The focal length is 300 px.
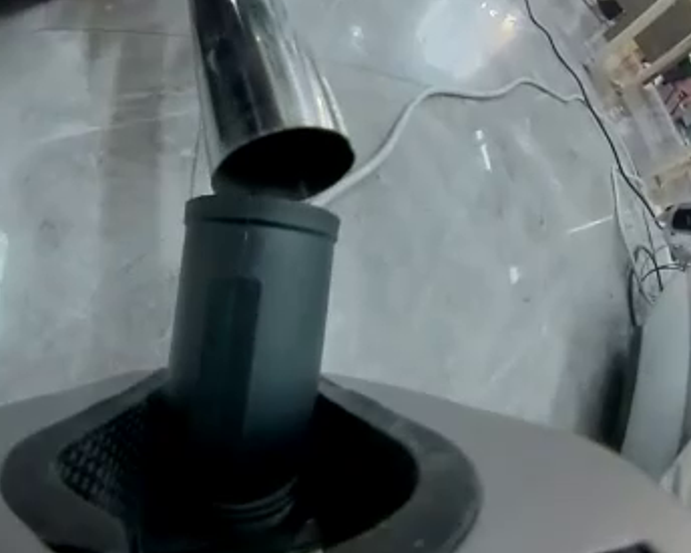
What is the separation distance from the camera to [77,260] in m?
0.124

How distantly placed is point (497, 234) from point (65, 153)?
0.349 m

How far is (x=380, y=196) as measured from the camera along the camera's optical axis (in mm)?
226

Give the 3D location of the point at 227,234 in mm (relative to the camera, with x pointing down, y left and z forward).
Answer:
(-10, 28, 69)

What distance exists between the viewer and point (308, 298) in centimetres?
8.0

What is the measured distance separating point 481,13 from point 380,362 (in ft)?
1.868

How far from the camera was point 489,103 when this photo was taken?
0.332 meters

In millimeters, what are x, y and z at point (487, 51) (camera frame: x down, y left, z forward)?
(-300, -226, 373)

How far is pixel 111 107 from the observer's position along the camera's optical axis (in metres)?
0.139

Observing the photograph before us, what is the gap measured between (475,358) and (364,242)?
0.129 m

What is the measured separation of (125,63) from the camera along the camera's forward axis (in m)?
0.145

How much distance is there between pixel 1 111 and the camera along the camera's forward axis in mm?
97

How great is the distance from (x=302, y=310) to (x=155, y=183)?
13.8cm

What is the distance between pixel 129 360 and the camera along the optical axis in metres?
0.134

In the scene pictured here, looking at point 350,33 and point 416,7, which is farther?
point 416,7

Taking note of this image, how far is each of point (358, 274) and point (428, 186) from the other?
103mm

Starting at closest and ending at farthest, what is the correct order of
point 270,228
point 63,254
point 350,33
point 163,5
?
point 270,228
point 63,254
point 163,5
point 350,33

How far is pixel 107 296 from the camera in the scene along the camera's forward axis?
0.131m

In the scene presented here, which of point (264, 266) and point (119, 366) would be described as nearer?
point (264, 266)

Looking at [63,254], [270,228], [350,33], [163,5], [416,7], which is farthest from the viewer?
[416,7]

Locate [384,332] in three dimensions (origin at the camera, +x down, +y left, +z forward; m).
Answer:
(0.037, -0.026, 0.210)

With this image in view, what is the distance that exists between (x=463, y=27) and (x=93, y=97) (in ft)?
1.568

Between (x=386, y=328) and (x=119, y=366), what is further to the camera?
(x=386, y=328)
